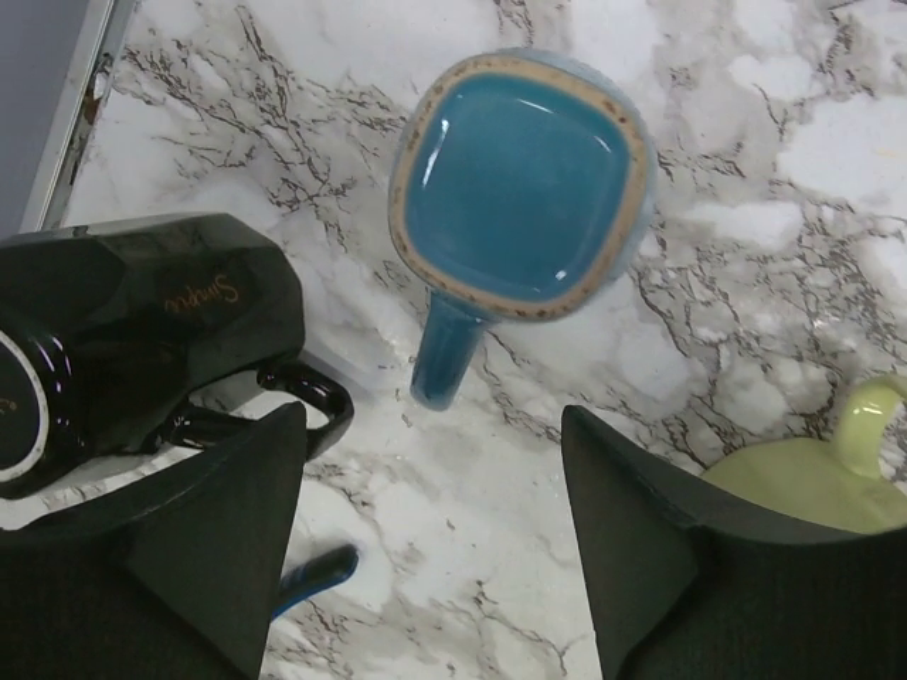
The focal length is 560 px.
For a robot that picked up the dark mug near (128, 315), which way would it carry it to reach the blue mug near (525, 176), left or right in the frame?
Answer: right
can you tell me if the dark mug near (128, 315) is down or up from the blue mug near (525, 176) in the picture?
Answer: down
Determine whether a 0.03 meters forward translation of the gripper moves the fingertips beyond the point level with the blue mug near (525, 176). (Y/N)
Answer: Y.
